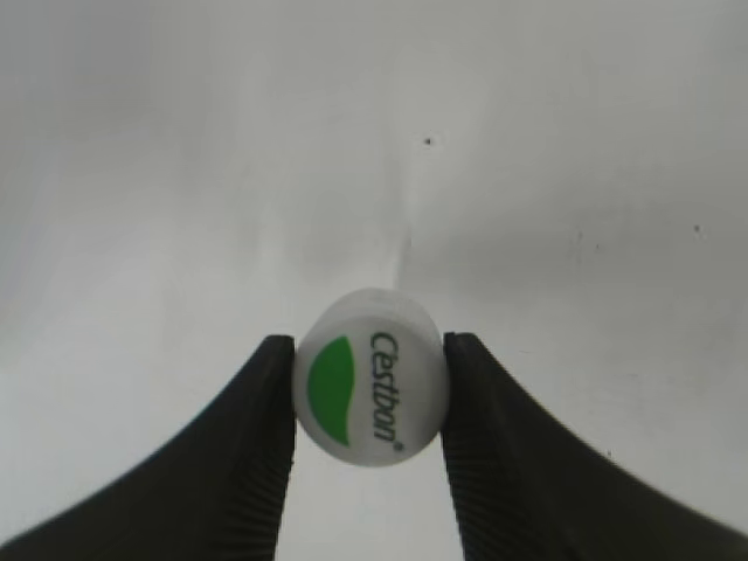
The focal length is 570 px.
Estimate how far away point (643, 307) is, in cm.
14.2
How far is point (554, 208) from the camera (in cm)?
13.9
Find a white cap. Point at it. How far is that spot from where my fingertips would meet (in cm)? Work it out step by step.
Where the fingertips would meet: at (371, 379), depth ≈ 12.1 cm
White cap: at (373, 395), depth ≈ 10.0 cm
Forward = object depth − fingertip depth = 10.0 − 12.1 = -2.1 cm
Right of the fingertips ≈ 0.1 cm
Down from the fingertips ≈ -0.2 cm
Straight-line distance = √(forward² + right² + down²) = √((-2.1)² + 0.1² + (-0.2)²) = 2.1 cm
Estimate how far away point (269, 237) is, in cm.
14.5
